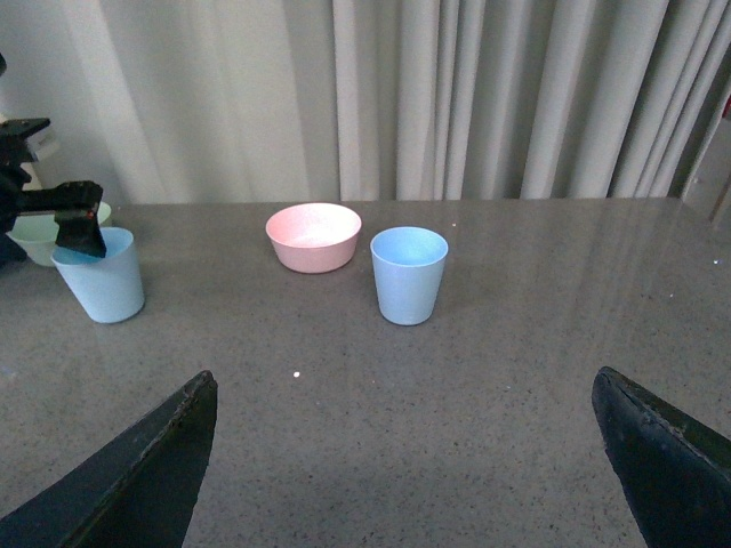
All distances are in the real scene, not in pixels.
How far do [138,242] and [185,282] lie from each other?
0.142 m

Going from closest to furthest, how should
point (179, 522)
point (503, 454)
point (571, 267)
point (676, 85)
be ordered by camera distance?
1. point (179, 522)
2. point (503, 454)
3. point (571, 267)
4. point (676, 85)

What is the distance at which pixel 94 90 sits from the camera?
64.3 cm

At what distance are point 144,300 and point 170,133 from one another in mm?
305

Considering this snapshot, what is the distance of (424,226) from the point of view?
0.670 meters

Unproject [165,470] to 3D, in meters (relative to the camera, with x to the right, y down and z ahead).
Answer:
(-0.034, 0.033, 0.077)

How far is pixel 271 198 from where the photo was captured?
75.8 cm

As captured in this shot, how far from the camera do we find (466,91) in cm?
62.9

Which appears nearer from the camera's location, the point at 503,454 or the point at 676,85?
the point at 503,454

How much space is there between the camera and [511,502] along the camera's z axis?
315 mm

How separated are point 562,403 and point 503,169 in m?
0.458

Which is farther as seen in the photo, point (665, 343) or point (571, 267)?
point (571, 267)

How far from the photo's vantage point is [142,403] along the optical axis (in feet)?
1.285

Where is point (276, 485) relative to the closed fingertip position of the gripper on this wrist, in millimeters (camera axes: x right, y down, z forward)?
(-72, 127, 227)

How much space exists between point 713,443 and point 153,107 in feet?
2.446

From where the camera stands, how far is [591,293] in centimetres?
52.2

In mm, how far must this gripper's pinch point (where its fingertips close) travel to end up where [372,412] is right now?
295

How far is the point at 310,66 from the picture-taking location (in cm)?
62.5

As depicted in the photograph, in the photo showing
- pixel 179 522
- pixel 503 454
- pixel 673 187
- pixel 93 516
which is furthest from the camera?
pixel 673 187

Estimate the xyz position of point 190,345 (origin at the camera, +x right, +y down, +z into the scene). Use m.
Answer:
(-0.175, 0.066, 0.453)

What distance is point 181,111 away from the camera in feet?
2.211

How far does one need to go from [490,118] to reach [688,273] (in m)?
0.340

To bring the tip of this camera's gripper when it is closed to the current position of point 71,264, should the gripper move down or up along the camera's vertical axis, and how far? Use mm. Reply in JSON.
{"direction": "up", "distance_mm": 37}

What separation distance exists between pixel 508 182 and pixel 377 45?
0.311 metres

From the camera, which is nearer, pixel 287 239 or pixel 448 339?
pixel 448 339

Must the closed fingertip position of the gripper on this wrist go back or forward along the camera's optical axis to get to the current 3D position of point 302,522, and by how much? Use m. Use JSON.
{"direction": "forward", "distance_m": 0.205}

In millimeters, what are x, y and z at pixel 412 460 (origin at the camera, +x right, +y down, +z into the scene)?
(36, 137, 343)
